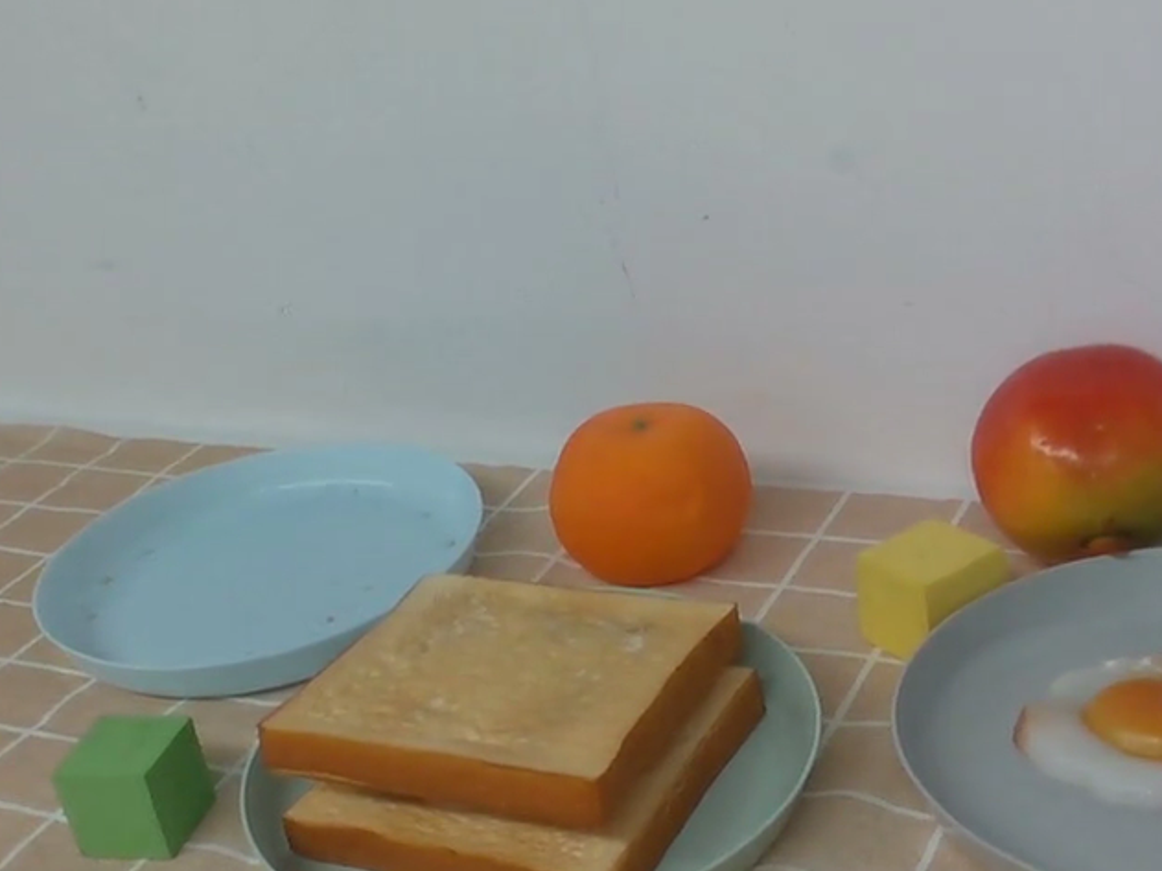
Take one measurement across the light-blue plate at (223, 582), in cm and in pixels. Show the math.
Actual span ≈ 18.6 cm
Opposite edges: (40, 627), (482, 517)
Span in the image = √((482 − 40)² + (627 − 517)²) = 455 px
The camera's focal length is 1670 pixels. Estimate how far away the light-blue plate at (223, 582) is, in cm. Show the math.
Depth = focal length × actual span ÷ span in the image = 1670 × 18.6 ÷ 455 = 68.3 cm
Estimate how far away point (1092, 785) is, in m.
0.49
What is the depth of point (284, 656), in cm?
62.3
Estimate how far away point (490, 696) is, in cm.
50.7
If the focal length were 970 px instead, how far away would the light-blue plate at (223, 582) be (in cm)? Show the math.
Depth = focal length × actual span ÷ span in the image = 970 × 18.6 ÷ 455 = 39.7 cm
